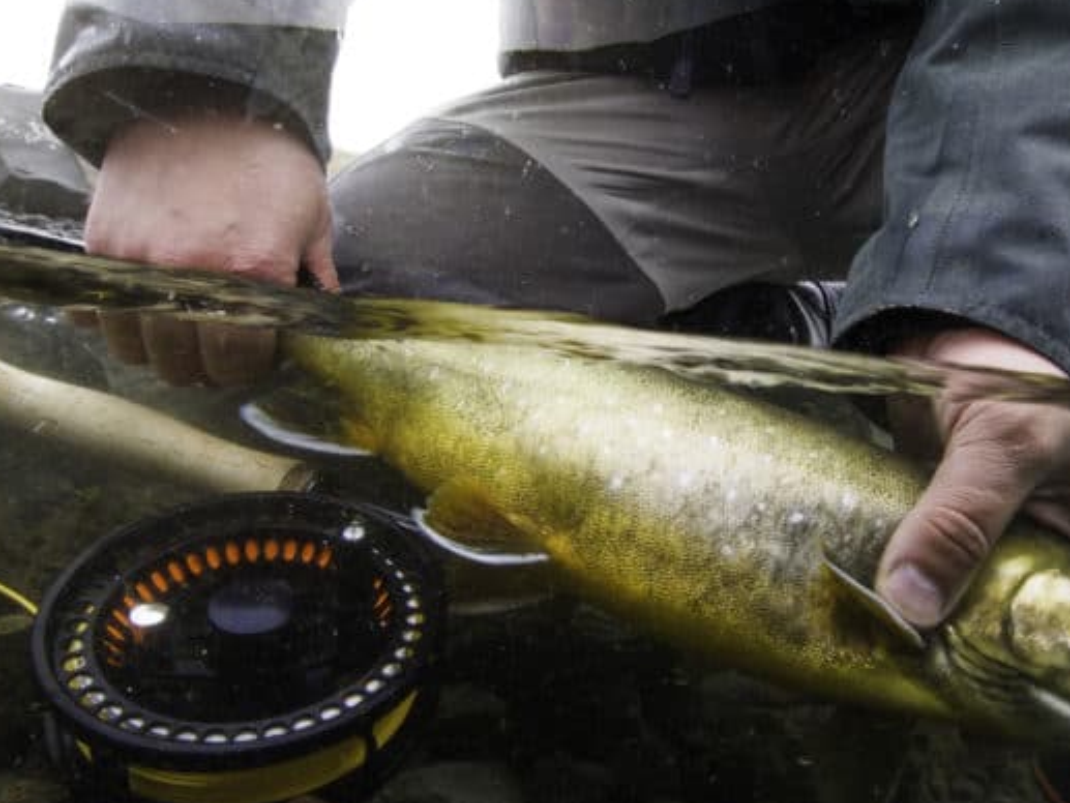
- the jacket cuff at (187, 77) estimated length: 4.3 inches.
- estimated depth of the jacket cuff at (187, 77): 16.0 inches.
